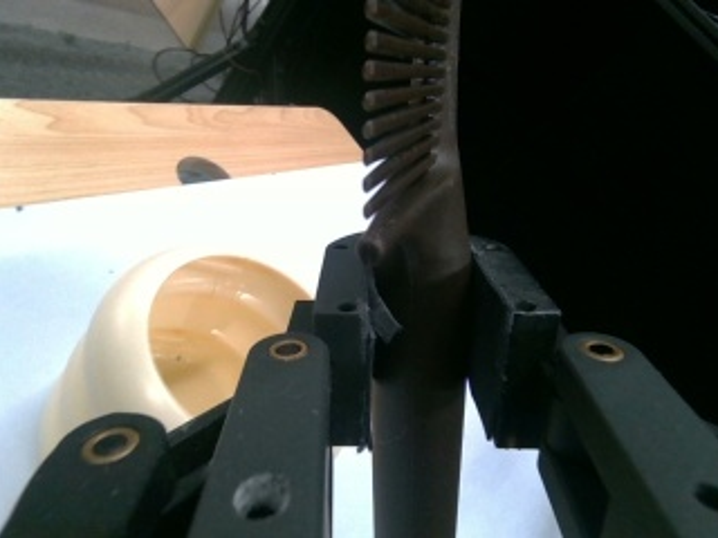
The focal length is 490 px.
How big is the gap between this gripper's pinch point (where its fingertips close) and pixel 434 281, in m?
0.02

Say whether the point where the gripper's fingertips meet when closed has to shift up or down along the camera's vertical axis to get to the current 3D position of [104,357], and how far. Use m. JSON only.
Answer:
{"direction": "down", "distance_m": 0.026}

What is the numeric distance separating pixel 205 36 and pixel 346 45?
78.0cm

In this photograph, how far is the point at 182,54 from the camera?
1737 millimetres

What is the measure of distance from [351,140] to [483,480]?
40.4 centimetres

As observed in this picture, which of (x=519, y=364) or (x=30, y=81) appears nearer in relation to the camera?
(x=519, y=364)

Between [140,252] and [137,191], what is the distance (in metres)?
0.05

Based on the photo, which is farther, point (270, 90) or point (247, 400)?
point (270, 90)

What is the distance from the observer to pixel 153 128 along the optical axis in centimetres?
39.4

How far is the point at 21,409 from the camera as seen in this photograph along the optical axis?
210 millimetres

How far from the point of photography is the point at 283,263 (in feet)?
1.20

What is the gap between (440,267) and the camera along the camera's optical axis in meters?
0.09

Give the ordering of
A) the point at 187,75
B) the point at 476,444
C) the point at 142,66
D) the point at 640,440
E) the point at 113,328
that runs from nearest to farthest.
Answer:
the point at 640,440 → the point at 113,328 → the point at 476,444 → the point at 187,75 → the point at 142,66

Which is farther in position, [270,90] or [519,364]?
[270,90]

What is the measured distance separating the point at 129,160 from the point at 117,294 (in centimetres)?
23.0

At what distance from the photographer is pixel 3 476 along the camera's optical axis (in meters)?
0.19

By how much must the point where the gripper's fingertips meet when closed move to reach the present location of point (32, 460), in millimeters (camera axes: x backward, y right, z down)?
(-90, -146, 78)

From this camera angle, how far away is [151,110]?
1.334 ft

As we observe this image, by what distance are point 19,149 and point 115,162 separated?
0.06 metres

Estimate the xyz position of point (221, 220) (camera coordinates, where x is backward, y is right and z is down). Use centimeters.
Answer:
(-35.0, -9.9, -3.5)

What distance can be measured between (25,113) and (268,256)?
18.7 cm

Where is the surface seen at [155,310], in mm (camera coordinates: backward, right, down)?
(-174, -72, 15)

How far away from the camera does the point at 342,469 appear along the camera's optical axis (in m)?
0.29

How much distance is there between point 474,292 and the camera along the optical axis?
9.3cm

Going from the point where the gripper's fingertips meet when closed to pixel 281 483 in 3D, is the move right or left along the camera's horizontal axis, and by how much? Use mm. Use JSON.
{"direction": "left", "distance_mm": 19}

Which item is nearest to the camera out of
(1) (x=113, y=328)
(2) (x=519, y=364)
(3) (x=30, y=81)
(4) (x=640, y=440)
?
(4) (x=640, y=440)

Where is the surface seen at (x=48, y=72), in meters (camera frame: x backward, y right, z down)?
(-1.310, -0.835, -0.529)
